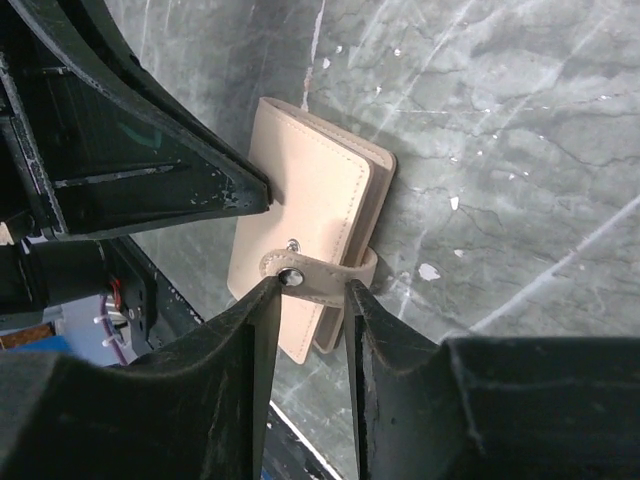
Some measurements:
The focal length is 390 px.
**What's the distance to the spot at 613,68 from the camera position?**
Depth: 100 millimetres.

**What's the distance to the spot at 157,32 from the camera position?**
Depth: 263 millimetres.

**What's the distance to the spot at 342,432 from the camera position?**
Depth: 204 millimetres.

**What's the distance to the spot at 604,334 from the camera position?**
Depth: 113 millimetres.

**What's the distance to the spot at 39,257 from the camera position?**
Depth: 342 millimetres.

